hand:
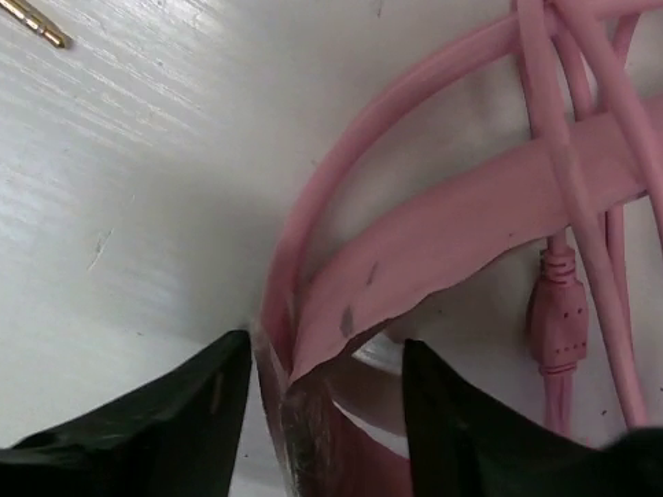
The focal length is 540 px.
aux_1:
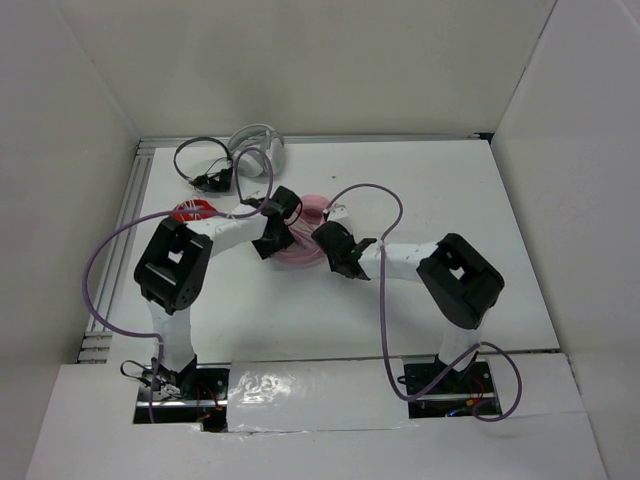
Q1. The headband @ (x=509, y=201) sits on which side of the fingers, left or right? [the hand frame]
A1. right

